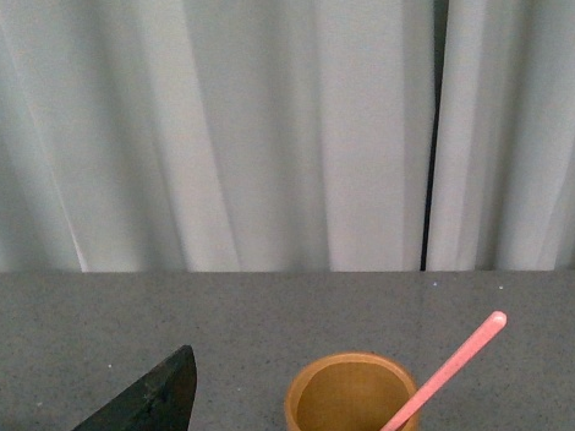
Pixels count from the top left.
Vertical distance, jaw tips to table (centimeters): 27.6
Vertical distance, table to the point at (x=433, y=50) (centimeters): 28.2
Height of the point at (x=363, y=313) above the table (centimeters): 0.0
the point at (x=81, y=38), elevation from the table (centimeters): 30.3
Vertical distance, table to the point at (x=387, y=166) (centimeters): 15.5
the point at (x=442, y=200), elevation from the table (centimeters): 10.8
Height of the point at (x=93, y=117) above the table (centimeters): 21.7
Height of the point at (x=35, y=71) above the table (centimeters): 27.1
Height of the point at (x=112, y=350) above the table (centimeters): 0.0
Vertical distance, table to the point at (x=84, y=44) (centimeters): 29.6
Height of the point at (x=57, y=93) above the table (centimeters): 24.7
